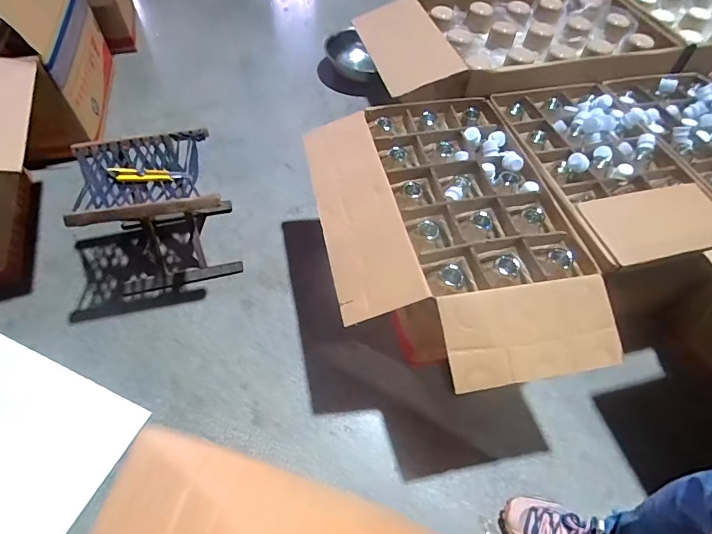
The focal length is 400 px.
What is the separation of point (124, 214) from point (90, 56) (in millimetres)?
1016

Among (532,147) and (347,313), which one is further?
(532,147)

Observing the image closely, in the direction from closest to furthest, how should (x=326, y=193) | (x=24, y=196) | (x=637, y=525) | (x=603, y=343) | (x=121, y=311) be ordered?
(x=637, y=525) → (x=603, y=343) → (x=326, y=193) → (x=121, y=311) → (x=24, y=196)

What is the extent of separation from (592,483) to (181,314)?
1.075 metres

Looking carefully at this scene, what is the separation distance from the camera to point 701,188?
0.964 meters

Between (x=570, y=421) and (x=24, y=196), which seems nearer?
(x=570, y=421)

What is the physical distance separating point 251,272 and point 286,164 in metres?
0.480

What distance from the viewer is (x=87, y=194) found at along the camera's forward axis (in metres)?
0.912

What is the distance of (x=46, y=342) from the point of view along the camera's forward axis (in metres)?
1.028

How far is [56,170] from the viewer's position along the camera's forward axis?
1389mm

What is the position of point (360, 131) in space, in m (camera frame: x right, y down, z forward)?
(0.012, -0.357, 1.068)

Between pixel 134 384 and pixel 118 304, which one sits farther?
pixel 118 304

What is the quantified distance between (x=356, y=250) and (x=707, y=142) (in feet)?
3.230

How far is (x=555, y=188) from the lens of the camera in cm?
93.7

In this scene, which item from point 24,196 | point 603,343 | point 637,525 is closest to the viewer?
point 637,525

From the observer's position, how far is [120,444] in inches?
35.37

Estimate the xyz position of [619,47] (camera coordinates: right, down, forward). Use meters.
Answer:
(0.766, -0.636, 1.175)

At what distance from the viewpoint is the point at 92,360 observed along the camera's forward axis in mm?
1001

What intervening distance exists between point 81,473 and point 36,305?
488 millimetres

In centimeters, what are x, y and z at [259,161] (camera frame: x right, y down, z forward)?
(-34.4, -37.4, 143.8)

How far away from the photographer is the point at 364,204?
2.992 ft

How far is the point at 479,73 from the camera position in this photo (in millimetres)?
1061

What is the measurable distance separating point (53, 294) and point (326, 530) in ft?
3.506
